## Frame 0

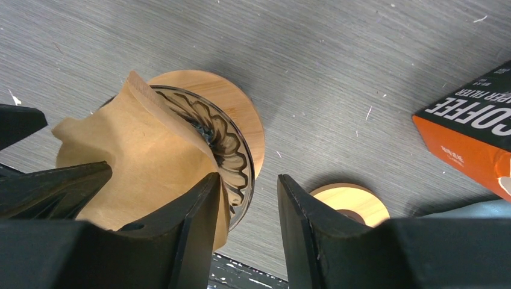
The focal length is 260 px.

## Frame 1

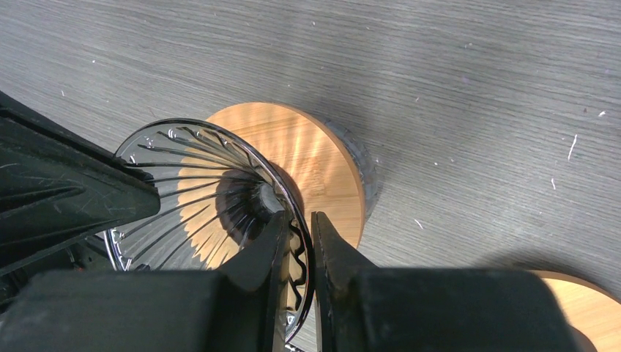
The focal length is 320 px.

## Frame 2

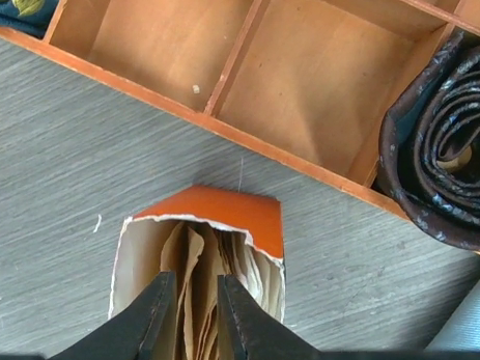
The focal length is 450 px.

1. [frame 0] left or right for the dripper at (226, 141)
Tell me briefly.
The answer is left.
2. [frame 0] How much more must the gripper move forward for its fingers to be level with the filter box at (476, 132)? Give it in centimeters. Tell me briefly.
Roughly 6.0 cm ahead of the tips.
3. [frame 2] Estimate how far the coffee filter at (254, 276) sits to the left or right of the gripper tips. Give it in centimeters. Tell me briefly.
Just about 2.1 cm to the right.
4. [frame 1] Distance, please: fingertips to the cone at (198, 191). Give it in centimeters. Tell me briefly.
The fingertips are 6.6 cm from the cone at (198, 191).
